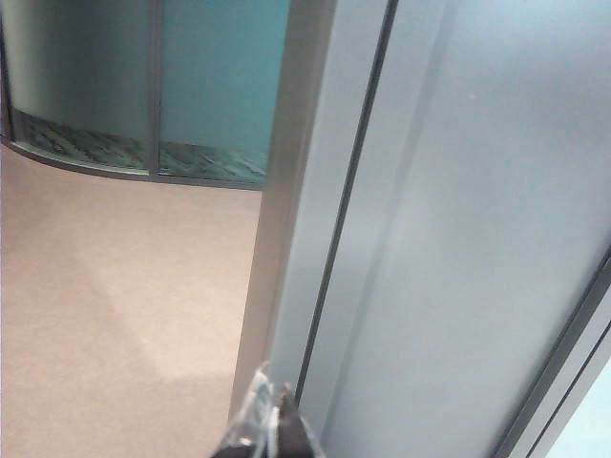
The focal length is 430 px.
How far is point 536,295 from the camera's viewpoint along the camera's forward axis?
0.327m

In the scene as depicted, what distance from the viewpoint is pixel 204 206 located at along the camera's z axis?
7.650 feet

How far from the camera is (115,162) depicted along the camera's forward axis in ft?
8.040

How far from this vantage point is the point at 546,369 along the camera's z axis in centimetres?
37.3

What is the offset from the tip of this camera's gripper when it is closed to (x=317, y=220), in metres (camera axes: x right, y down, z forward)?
(0.011, -0.043, 0.140)

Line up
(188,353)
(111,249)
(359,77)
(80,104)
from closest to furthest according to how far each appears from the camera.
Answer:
(359,77)
(188,353)
(111,249)
(80,104)

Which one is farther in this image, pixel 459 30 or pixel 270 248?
pixel 270 248

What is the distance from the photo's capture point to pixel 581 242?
1.026 ft

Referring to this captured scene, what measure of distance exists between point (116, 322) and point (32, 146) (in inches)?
59.20

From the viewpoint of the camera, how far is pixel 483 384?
14.19 inches

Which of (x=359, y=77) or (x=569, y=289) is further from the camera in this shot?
(x=569, y=289)

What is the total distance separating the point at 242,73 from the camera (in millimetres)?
2325

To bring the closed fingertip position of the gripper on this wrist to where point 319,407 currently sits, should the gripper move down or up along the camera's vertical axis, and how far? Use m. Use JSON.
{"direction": "down", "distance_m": 0.087}

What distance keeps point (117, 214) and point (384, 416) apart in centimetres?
200.3

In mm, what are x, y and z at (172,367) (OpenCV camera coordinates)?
(-432, 422, 1331)

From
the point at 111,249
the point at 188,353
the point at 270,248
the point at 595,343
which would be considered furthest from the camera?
the point at 111,249

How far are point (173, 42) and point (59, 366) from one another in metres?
1.633

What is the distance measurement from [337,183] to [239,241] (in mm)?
1888

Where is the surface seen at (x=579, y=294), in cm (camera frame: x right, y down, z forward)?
(20.8, 5.0, 34.0)

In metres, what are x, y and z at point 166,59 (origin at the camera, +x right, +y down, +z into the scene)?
(-0.748, -0.869, 2.217)

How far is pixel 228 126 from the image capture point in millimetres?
2452

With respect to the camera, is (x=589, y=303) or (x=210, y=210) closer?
(x=589, y=303)

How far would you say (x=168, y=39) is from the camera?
85.70 inches

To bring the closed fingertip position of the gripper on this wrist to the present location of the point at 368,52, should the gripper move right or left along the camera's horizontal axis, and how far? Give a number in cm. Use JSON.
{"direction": "right", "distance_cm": 3.4}

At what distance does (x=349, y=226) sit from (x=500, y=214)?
105 mm

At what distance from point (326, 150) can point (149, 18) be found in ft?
7.494

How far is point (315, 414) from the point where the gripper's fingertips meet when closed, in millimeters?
233
